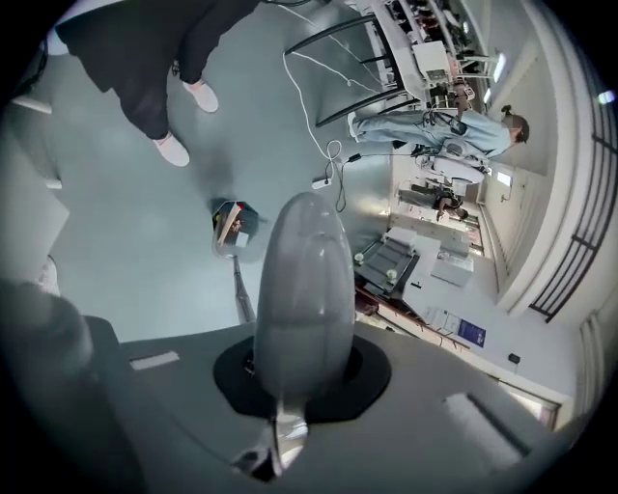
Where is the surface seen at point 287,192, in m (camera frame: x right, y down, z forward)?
(-0.164, -0.381, 1.072)

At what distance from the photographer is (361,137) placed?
1.343 m

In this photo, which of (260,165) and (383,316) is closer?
(260,165)

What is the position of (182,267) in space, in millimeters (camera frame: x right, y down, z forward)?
(-787, 159, 740)

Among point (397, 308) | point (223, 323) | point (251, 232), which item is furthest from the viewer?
point (397, 308)

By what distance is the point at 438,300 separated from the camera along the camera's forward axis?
1709mm

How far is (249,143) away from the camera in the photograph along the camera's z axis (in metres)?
0.782

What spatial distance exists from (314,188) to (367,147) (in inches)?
39.73

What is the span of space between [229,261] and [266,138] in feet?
2.898

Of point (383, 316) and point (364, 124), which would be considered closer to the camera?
point (364, 124)

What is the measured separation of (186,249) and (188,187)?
0.365m

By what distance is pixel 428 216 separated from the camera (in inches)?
139.01

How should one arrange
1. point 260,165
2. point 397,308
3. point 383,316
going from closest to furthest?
1. point 260,165
2. point 397,308
3. point 383,316

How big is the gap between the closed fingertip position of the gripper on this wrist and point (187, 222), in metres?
0.930

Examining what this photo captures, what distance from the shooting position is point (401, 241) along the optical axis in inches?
92.37

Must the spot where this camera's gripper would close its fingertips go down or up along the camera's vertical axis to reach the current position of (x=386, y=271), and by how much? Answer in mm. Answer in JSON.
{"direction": "down", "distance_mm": 358}

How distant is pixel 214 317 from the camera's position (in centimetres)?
96.2

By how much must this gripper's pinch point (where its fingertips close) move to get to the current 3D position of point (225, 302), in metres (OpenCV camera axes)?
(-0.638, 0.414, 0.887)

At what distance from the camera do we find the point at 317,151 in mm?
1115

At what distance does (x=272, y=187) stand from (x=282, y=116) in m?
0.531

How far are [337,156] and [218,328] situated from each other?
1.874m

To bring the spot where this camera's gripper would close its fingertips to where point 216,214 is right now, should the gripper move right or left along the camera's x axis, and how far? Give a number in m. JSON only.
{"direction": "left", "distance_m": 0.417}

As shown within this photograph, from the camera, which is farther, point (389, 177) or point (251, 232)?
point (389, 177)

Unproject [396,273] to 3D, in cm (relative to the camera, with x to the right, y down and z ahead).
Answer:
(112.6, 40.2, 169.3)

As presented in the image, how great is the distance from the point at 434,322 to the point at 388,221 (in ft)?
6.145

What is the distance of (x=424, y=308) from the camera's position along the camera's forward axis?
1.690 metres

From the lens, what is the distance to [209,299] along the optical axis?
900mm
